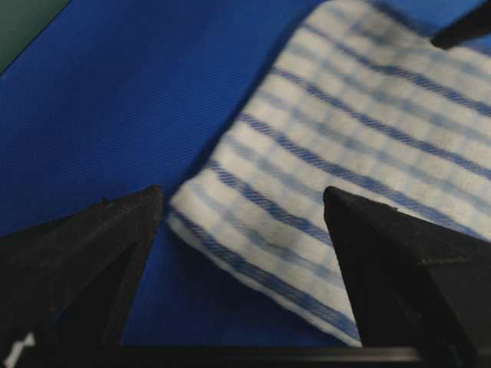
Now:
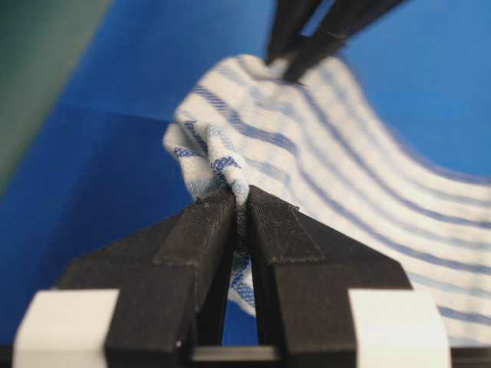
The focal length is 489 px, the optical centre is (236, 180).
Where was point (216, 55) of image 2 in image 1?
out of view
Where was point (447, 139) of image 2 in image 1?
out of view
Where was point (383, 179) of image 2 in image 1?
out of view
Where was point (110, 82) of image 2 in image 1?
out of view
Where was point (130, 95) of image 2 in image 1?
out of view
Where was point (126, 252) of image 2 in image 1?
on the gripper
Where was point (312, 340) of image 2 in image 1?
on the gripper
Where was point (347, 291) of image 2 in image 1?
on the gripper
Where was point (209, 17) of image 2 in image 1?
out of view
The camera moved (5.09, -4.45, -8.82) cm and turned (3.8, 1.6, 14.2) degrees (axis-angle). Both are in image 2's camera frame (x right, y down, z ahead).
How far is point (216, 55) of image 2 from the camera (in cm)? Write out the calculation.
Same point in image 1: out of view, so can't triangulate
Depth by eye ≈ 35.0 cm
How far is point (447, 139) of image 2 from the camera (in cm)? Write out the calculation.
Same point in image 1: out of view, so can't triangulate
Depth by eye ≈ 30.1 cm
